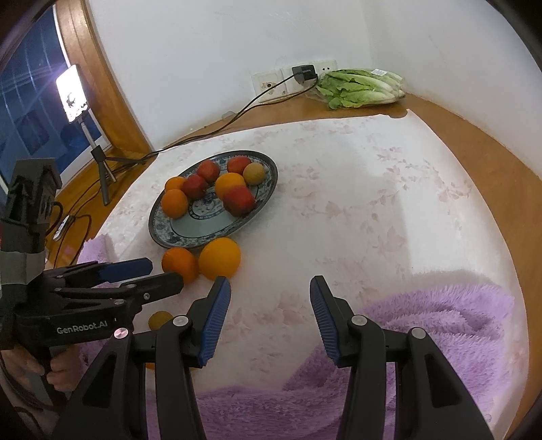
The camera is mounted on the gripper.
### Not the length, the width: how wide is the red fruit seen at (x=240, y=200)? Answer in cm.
3.0 centimeters

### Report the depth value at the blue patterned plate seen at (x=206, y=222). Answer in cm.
23.0 centimeters

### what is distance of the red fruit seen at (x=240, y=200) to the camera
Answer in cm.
20.1 centimeters

